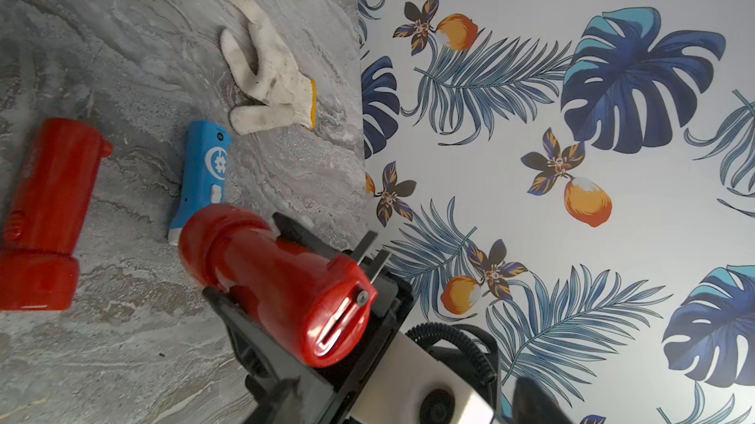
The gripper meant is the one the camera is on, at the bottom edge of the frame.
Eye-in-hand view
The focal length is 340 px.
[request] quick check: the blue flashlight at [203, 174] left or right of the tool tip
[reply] left
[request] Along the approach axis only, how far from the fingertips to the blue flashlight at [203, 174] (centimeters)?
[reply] 24.4 centimeters
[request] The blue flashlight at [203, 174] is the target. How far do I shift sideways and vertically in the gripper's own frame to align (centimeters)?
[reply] left 19.6 centimeters; down 3.7 centimeters
